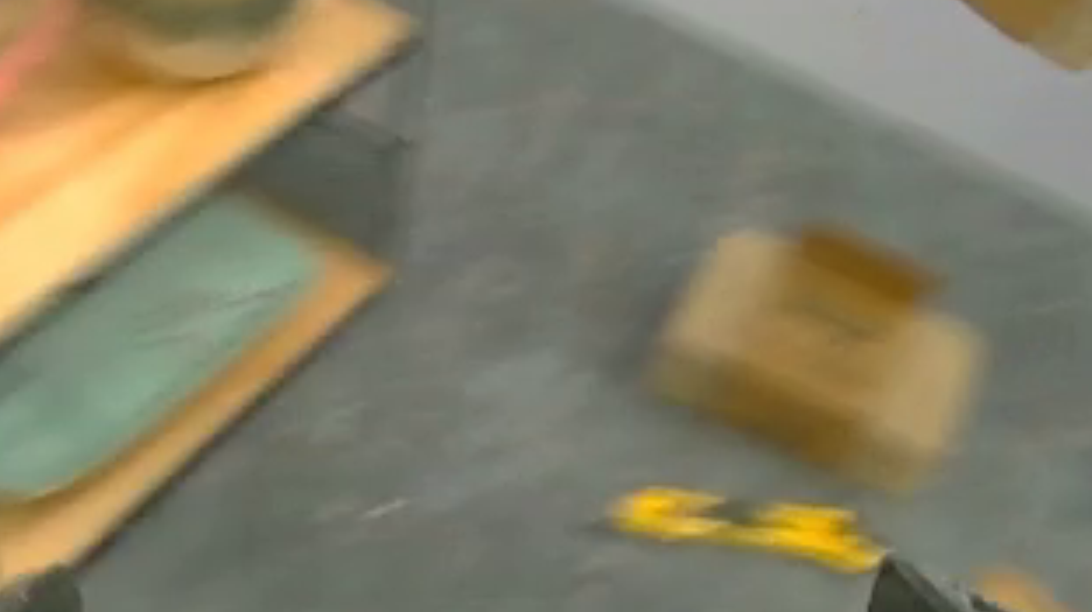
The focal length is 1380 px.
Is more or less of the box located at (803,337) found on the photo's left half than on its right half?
less
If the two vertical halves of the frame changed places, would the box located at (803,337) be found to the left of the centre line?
yes
